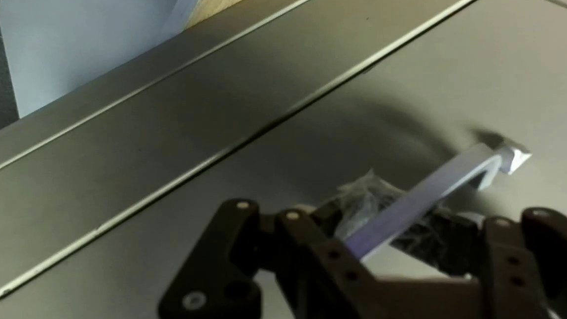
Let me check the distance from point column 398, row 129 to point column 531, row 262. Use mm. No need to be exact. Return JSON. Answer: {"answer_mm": 124}
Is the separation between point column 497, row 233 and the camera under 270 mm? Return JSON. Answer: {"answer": true}
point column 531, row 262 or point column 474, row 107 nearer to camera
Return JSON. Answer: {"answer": "point column 531, row 262"}
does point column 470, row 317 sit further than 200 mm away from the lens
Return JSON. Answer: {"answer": false}
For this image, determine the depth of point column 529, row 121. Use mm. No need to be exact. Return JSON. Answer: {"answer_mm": 195}
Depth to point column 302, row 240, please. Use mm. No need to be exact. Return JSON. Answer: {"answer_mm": 105}
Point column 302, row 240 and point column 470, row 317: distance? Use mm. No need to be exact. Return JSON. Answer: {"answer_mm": 46}
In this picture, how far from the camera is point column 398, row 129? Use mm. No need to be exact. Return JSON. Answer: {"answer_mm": 208}
